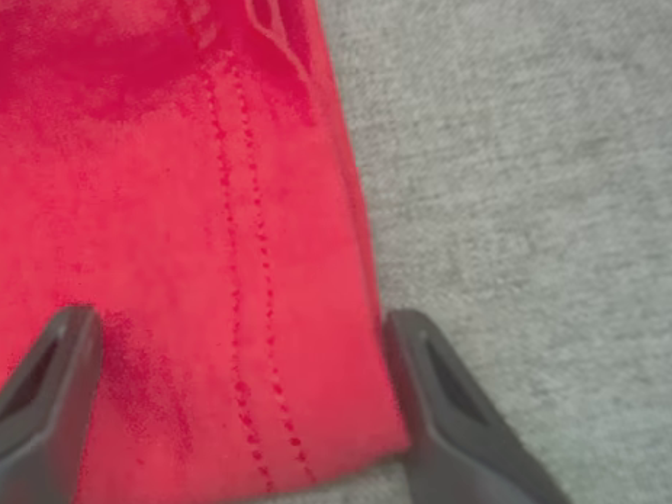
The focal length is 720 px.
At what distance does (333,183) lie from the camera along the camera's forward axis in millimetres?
108

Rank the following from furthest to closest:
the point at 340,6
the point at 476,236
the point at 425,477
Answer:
1. the point at 340,6
2. the point at 476,236
3. the point at 425,477

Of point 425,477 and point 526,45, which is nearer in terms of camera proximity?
point 425,477

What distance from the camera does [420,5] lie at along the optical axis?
0.422 feet

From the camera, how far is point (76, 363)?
8.8cm

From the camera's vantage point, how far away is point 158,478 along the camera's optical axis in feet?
0.308

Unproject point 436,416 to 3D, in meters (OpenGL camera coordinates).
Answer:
(0.011, -0.019, -0.085)

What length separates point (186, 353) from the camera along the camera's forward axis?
0.325 feet

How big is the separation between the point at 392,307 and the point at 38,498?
0.053m

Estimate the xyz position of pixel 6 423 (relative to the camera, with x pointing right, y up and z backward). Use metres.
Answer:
(-0.038, -0.020, -0.077)

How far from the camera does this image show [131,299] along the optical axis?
104 mm

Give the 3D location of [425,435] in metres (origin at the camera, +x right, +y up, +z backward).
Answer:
(0.010, -0.021, -0.084)

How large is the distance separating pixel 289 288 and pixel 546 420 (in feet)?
0.121

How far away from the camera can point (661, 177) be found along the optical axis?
108 mm

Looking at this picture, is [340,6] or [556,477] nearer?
[556,477]

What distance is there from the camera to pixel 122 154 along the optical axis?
11.5cm

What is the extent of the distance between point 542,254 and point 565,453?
0.089 ft

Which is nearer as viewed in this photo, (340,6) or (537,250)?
(537,250)

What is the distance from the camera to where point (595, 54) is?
11.9cm

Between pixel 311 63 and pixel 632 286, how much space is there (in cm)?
5.8

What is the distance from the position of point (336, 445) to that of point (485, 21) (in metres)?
0.075

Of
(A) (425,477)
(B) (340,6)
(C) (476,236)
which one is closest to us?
(A) (425,477)

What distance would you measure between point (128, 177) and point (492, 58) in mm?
62
